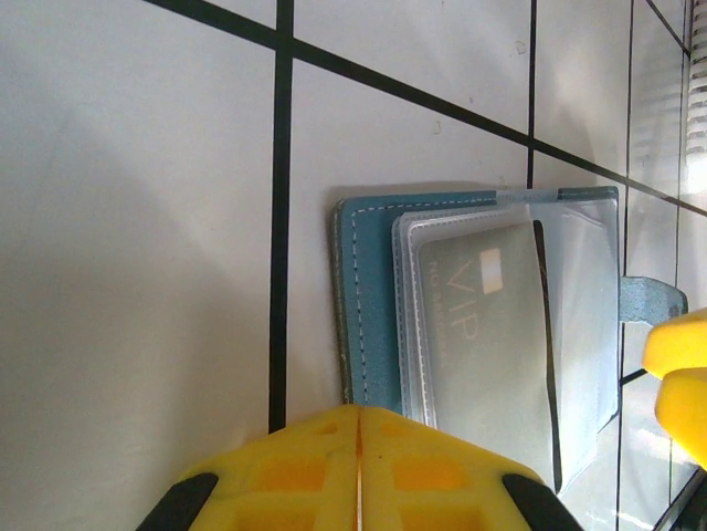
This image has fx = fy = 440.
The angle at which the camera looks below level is 49 deg.
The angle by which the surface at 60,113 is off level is 0 deg.
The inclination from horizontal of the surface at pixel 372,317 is 16 deg.
